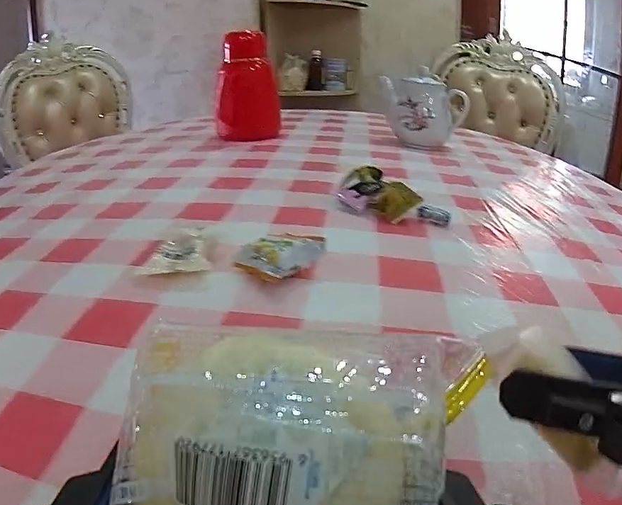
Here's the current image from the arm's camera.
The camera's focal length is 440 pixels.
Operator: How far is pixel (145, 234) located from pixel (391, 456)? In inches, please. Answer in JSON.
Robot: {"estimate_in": 16.6}
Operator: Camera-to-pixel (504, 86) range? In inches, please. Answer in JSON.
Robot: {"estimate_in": 57.6}
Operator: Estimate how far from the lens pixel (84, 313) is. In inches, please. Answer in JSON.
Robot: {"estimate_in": 12.1}
